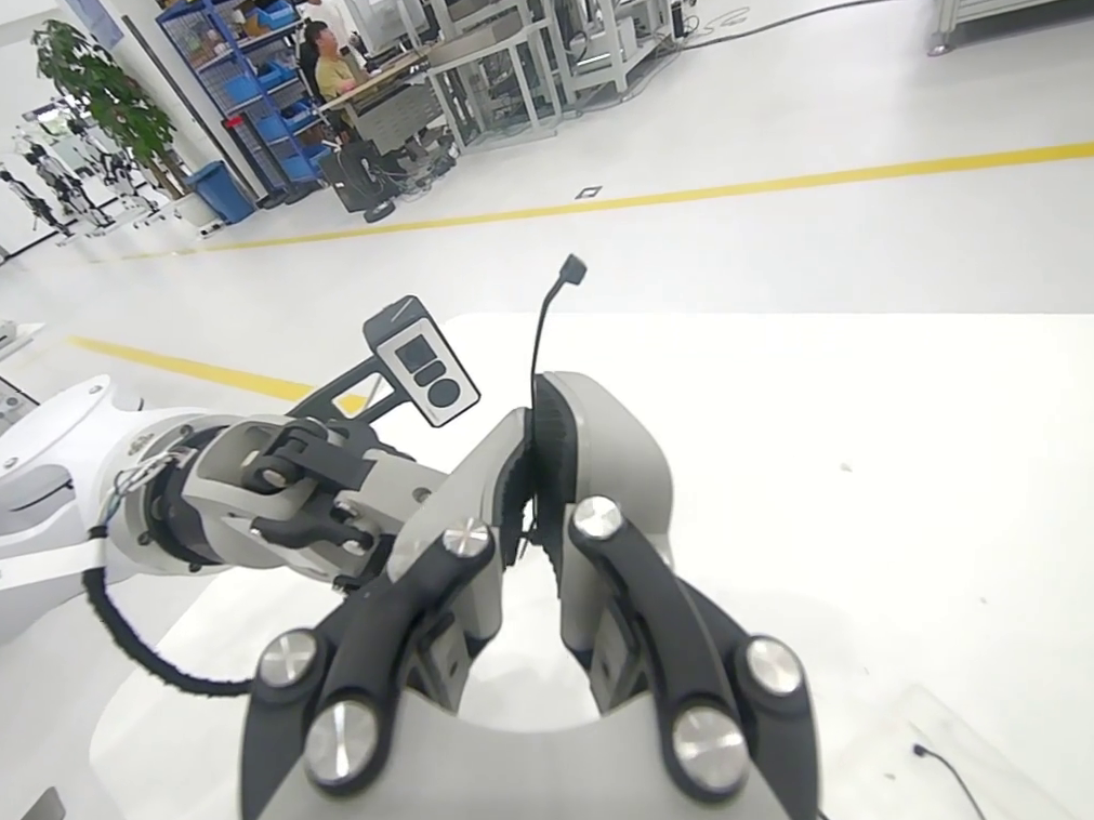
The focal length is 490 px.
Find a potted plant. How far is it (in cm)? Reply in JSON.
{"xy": [73, 61], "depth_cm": 402.8}
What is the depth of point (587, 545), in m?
0.084
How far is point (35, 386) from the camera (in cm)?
330.1
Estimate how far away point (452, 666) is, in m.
0.083
